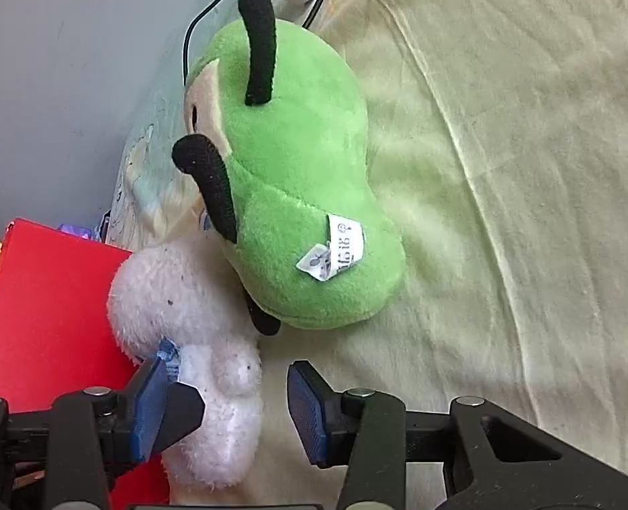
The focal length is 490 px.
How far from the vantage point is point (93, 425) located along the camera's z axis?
0.08 m

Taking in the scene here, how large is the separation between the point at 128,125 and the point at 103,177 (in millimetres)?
151

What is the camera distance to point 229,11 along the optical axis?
0.45 meters

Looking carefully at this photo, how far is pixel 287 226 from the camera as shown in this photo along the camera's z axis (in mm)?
149

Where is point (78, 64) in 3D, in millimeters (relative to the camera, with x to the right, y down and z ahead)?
(-330, -277, 623)

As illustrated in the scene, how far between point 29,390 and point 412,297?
0.741 feet

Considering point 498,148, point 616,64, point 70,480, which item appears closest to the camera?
point 70,480

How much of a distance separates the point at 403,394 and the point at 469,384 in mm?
27

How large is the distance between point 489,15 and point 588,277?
0.339ft

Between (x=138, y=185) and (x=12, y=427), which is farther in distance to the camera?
(x=138, y=185)

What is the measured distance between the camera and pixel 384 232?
0.515ft

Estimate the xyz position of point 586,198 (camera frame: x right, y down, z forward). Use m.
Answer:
(0.073, -0.014, 0.118)

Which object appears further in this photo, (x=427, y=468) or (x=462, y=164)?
(x=462, y=164)

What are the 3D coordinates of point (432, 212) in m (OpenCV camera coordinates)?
(0.041, -0.014, 0.168)

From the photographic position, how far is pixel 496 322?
0.443ft

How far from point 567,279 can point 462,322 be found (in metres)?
0.04

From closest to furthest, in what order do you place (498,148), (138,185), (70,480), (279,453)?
(70,480) → (498,148) → (279,453) → (138,185)

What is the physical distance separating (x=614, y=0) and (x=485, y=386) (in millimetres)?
119

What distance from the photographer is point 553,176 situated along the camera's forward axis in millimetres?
129

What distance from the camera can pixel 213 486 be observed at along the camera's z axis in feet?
0.64

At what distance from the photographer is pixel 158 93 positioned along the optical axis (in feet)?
2.06

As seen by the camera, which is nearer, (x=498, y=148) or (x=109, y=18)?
(x=498, y=148)

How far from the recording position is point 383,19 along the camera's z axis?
219 mm
